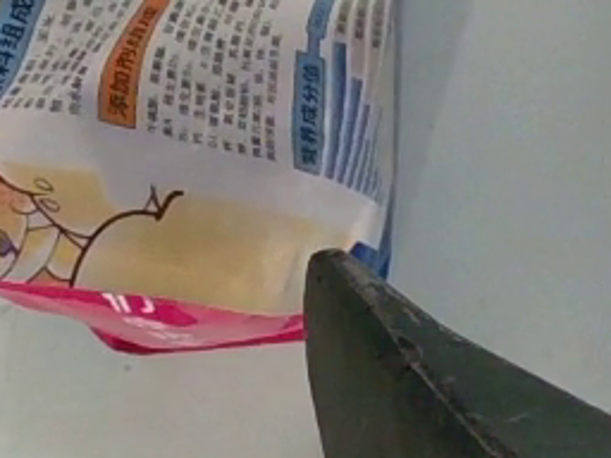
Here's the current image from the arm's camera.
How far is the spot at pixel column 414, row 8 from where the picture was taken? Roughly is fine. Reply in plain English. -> Approximately 429 millimetres.
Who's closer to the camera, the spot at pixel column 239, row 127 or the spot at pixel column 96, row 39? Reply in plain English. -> Closer: the spot at pixel column 96, row 39
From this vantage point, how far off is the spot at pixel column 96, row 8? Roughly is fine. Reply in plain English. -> It's roughly 232 millimetres from the lens.
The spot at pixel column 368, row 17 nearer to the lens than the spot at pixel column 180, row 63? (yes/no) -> no
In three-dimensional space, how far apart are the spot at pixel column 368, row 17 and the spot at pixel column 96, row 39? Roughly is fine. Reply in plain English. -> Best guess: 109 millimetres.
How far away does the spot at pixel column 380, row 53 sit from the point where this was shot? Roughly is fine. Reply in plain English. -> Looks like 332 millimetres.
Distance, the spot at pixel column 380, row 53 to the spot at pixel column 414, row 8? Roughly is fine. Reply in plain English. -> Around 106 millimetres.
